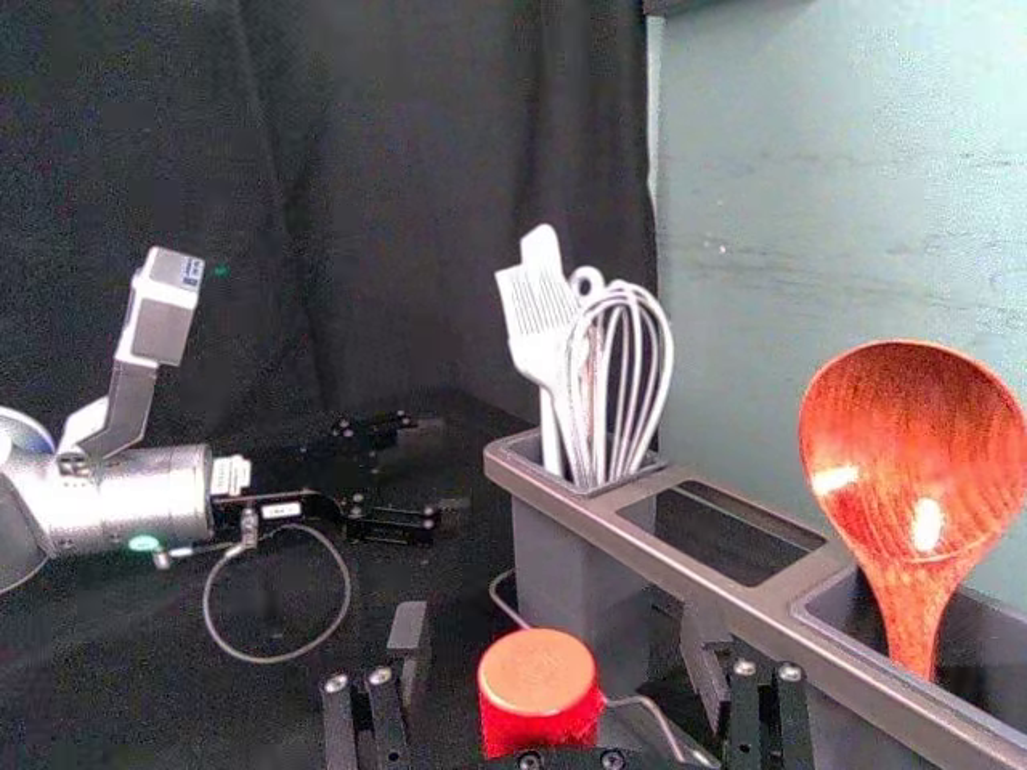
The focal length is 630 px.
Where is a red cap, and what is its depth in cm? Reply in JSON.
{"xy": [538, 688], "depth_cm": 14.7}
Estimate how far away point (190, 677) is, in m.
0.383
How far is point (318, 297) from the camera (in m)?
0.802
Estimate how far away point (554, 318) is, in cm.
27.5
